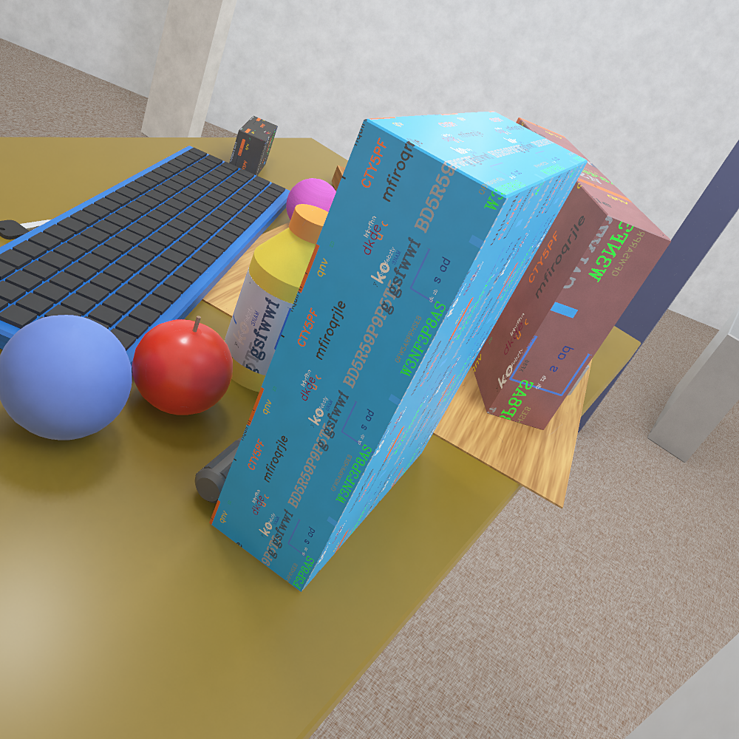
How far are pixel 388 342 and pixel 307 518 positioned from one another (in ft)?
0.35

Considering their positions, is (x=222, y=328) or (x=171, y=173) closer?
(x=222, y=328)

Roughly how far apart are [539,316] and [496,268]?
0.23 meters

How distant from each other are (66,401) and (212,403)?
0.316 ft

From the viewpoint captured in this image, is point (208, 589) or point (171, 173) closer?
point (208, 589)

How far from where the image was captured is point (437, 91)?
3.13 m

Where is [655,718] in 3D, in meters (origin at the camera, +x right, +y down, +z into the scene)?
(0.409, 0.499, 0.992)

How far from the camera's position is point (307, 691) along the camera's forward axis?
1.037 feet

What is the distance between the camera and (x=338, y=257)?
284mm

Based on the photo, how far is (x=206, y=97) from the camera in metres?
2.63

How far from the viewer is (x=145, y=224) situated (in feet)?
1.91

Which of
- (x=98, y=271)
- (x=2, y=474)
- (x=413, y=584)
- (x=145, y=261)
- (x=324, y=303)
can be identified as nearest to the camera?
(x=324, y=303)

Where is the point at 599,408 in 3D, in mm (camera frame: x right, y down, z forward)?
(787, 133, 2372)

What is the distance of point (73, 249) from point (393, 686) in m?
0.95

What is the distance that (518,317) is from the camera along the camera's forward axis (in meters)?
0.57

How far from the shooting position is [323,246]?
28.5 centimetres

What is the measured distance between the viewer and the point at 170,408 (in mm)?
411
